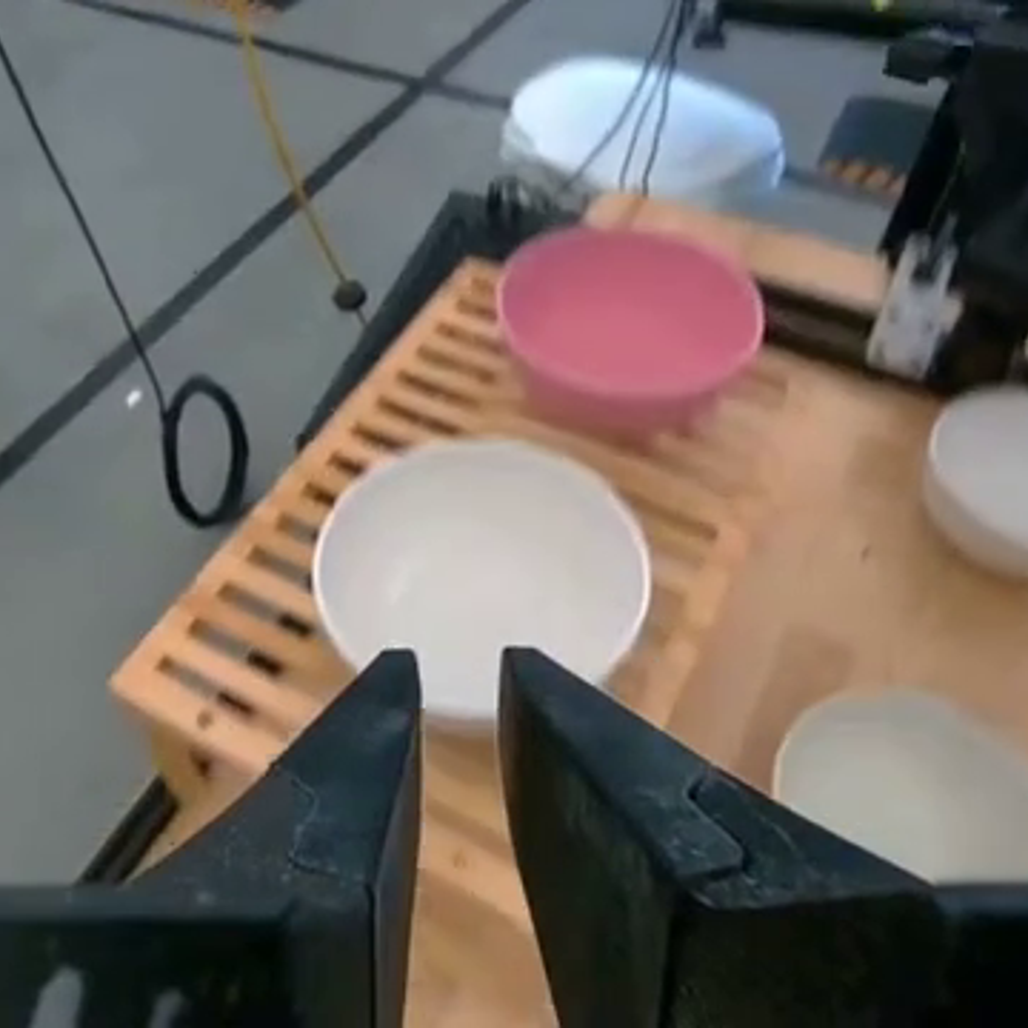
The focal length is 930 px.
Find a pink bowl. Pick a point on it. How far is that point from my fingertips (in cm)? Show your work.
Where the fingertips would meet: at (473, 685), depth ~ 11.0 cm
Pink bowl: at (629, 304), depth ~ 56.2 cm
Ahead = object depth - fingertip depth = 56.2 - 11.0 = 45.2 cm
Right of the fingertips ~ 13.7 cm
Down from the fingertips ~ -15.2 cm
Straight-line distance = sqrt(ahead**2 + right**2 + down**2) = sqrt(45.2**2 + 13.7**2 + (-15.2)**2) = 49.6 cm
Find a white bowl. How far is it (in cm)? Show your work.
Location: (484, 558)
Opposite edges: (330, 634), (632, 518)
Apparent span = sqrt((632 - 330)**2 + (634 - 518)**2) = 324 px
Real span ~ 14.8 cm
Depth = focal length * real span / apparent span = 930 * 14.8 / 324 = 42.5 cm
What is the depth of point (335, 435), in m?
0.57
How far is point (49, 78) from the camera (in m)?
3.00
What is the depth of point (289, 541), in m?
0.52
